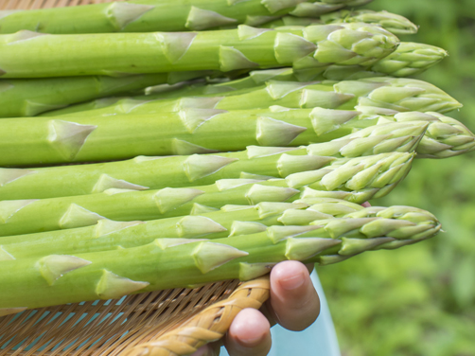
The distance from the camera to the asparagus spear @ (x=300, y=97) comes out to 252 mm.
